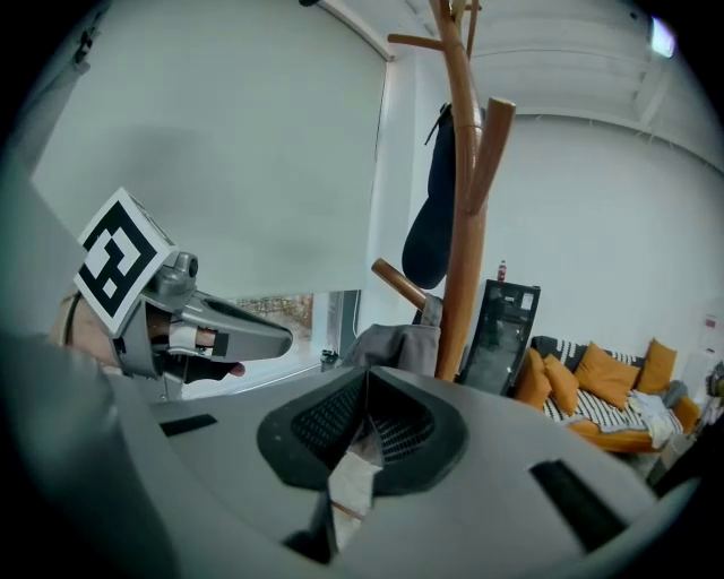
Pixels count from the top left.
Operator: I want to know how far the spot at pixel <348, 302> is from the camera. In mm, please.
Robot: Approximately 995 mm.
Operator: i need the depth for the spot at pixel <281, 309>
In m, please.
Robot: Approximately 0.906 m.
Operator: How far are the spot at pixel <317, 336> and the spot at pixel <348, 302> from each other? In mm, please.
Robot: Approximately 356 mm.
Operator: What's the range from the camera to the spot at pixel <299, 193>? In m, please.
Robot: Approximately 0.562 m.
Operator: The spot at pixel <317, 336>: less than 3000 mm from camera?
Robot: Yep.
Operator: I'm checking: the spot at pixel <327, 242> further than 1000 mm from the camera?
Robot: Nope.
